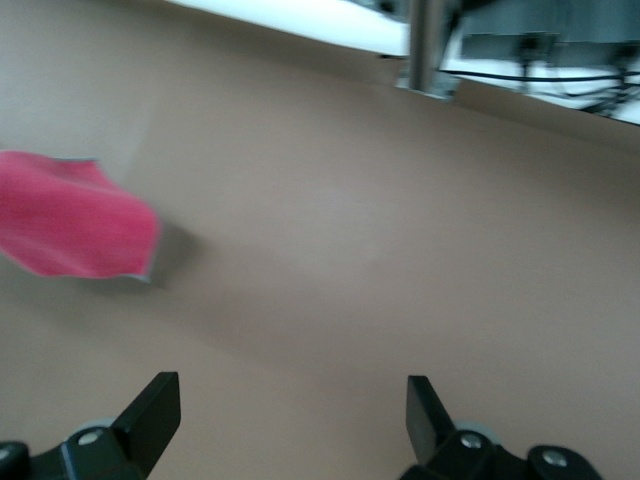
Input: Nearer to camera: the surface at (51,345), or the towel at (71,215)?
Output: towel at (71,215)
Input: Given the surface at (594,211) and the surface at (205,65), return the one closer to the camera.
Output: surface at (594,211)
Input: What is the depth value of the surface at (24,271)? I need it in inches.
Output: 27.2
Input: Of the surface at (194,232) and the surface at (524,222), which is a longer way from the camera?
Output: surface at (194,232)
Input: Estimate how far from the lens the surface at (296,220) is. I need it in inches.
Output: 23.5
